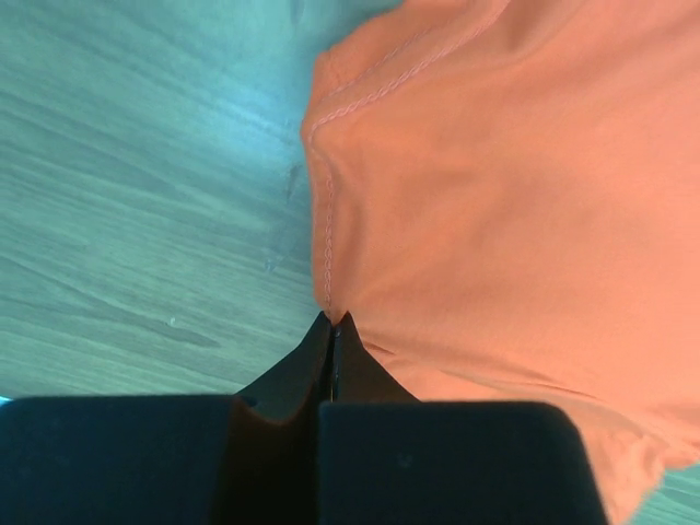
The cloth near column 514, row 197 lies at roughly 17 centimetres from the camera.
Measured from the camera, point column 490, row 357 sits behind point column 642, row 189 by 4 centimetres.
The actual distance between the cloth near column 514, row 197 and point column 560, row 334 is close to 7 centimetres.
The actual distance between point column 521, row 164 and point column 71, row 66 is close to 17 centimetres.
